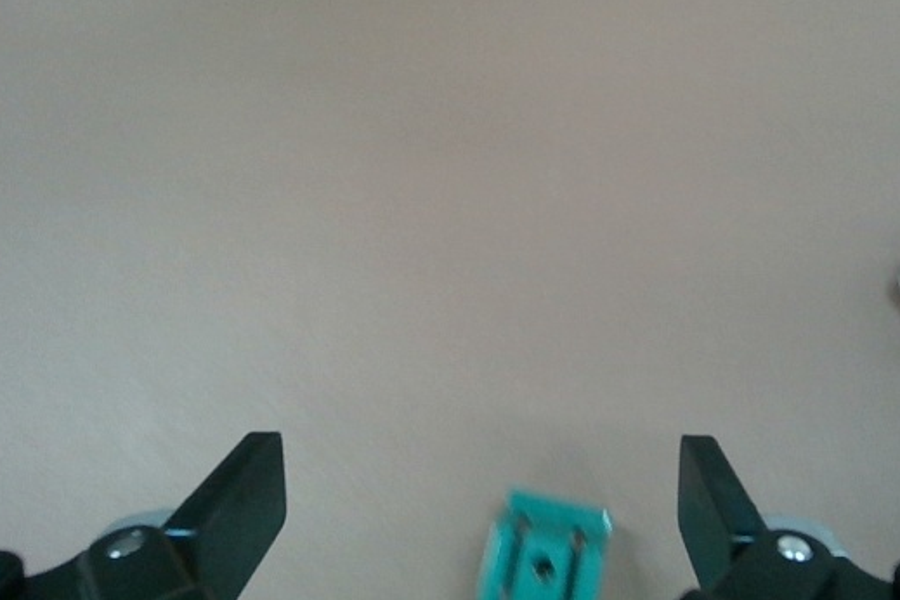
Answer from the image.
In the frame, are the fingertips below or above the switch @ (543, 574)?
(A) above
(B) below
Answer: (A)
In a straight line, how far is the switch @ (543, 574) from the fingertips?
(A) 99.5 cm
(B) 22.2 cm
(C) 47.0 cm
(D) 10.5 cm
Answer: (D)
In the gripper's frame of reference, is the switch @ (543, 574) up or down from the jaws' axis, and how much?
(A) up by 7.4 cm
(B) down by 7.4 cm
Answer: (B)
